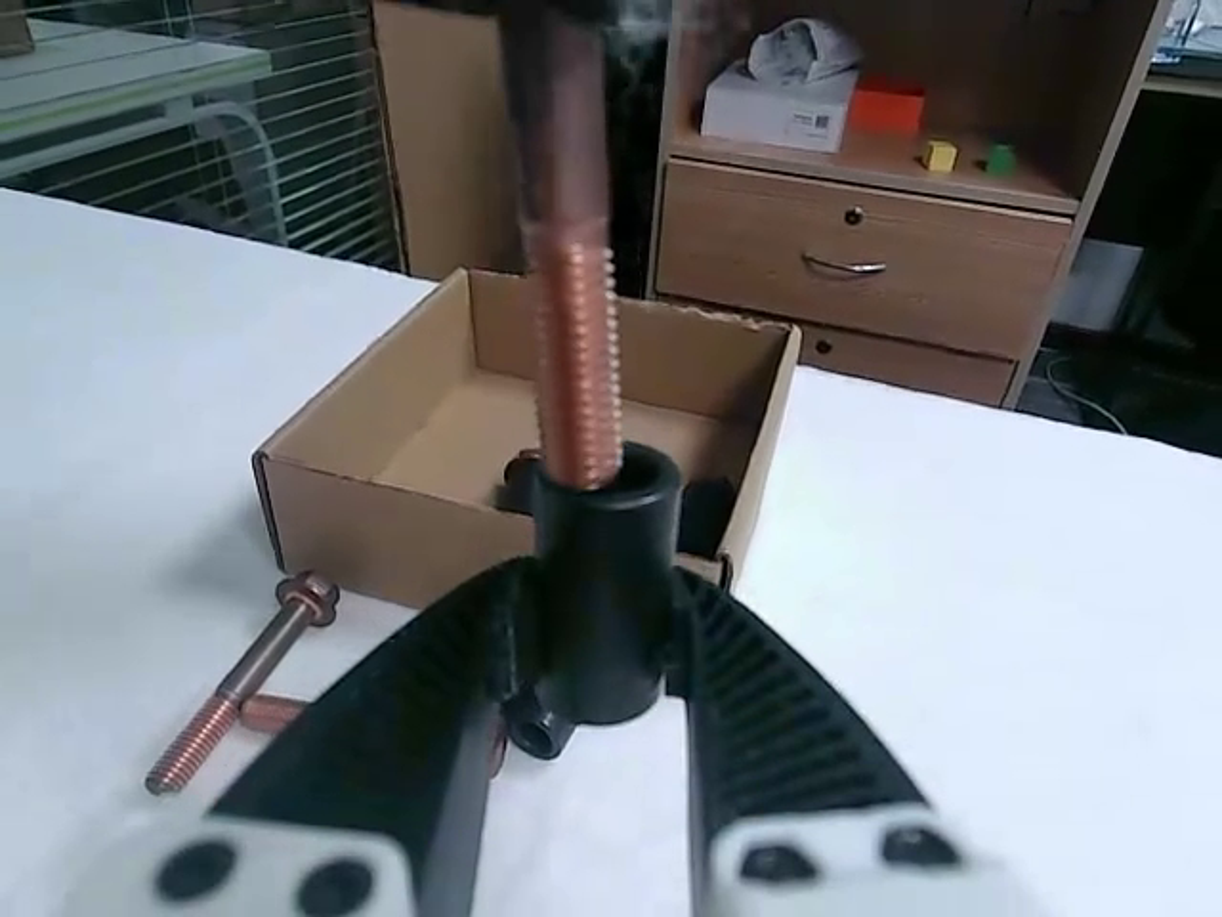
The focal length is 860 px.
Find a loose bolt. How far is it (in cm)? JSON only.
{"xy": [239, 690], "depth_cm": 24.0}
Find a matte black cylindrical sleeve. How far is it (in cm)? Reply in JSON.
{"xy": [608, 554], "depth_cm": 11.0}
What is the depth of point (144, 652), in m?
0.260
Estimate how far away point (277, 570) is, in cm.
29.3
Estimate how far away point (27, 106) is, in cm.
75.2
